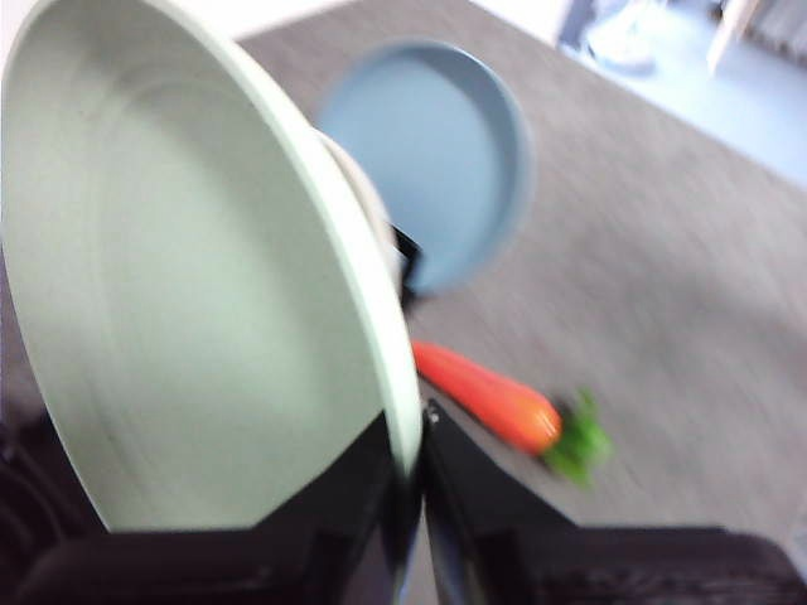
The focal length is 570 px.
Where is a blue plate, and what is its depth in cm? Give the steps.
Location: (441, 165)
Edge pixels: (381, 49), (493, 257)
Span in pixels = √((493 - 381)² + (257 - 49)²) = 236 px
Actual span ≈ 19.3 cm
Distance from the camera = focal length · actual span / span in pixels = 570 · 19.3 / 236 = 46.6 cm
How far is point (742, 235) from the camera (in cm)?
65.8
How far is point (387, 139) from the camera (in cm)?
49.1
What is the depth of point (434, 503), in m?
0.102
